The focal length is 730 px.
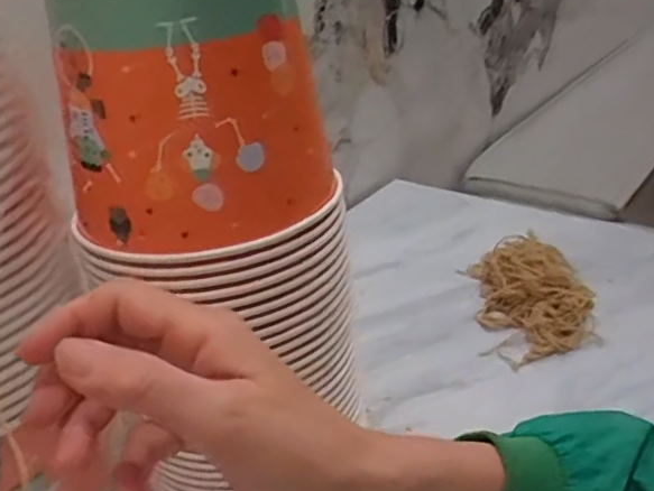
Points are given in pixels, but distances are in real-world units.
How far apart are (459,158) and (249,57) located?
814mm

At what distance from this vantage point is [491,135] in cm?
121.0

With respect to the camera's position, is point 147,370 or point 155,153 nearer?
point 147,370

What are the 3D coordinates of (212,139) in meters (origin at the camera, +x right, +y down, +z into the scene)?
(-0.058, -0.054, 0.376)

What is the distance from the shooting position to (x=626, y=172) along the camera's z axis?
4.897ft

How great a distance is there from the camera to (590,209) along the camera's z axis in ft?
3.271

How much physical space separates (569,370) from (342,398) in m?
0.234

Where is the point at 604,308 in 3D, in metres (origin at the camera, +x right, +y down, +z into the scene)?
(0.256, 0.059, 0.671)

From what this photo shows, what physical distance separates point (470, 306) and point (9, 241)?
1.440 feet

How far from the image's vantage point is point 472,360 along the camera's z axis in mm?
634

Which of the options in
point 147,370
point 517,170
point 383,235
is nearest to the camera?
point 147,370

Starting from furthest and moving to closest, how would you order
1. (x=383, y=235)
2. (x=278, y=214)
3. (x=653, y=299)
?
(x=383, y=235), (x=653, y=299), (x=278, y=214)

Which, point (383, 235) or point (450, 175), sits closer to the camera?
point (383, 235)

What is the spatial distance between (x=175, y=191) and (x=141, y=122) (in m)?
0.038

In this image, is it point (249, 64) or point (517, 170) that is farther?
point (517, 170)

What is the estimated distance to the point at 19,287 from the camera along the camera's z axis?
403 mm

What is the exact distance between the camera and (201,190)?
0.381m

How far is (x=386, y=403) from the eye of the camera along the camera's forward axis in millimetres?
601

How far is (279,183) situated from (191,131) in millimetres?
57

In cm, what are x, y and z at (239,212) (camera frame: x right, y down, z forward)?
(-4.6, -1.7, 39.1)

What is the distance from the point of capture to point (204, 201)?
1.256ft

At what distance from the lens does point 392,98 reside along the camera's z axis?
3.204 ft

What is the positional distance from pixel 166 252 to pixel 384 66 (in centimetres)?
62.4
